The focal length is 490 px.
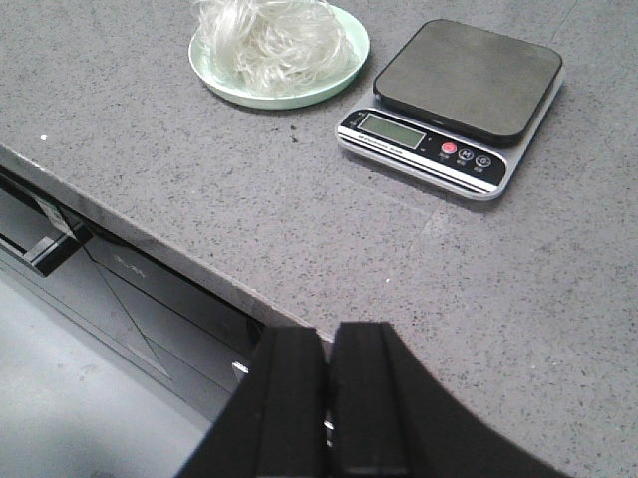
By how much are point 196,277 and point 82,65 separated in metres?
0.297

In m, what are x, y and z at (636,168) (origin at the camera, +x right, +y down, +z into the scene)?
(0.269, -0.049, 0.415)

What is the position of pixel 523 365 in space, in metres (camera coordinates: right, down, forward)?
(0.132, 0.088, 0.314)

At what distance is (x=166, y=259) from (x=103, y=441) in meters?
0.928

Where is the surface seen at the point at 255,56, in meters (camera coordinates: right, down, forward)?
(-0.057, -0.161, 0.462)

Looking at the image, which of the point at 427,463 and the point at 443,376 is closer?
the point at 427,463

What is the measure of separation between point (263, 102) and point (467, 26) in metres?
0.216

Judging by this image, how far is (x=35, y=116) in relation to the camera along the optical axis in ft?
1.562

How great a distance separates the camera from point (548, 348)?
1.051 feet

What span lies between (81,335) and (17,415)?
8.76 inches

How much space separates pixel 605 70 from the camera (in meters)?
0.500

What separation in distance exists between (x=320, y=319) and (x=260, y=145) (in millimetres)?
181

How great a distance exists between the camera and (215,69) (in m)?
0.479

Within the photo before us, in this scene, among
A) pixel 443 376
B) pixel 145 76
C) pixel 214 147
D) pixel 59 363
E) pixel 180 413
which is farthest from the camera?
pixel 59 363

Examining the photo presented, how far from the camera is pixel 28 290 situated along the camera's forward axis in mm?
1359

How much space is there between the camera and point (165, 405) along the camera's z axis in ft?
3.805

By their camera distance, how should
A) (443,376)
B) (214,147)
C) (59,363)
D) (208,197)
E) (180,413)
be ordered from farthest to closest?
(59,363), (180,413), (214,147), (208,197), (443,376)

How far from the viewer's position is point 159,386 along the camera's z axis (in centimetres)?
118.3

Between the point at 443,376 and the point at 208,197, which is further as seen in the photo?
the point at 208,197

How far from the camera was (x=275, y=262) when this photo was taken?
0.365 meters

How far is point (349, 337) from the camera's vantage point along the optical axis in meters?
0.104

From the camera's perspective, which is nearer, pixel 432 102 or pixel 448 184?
pixel 448 184

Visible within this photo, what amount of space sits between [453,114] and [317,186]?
0.421 feet
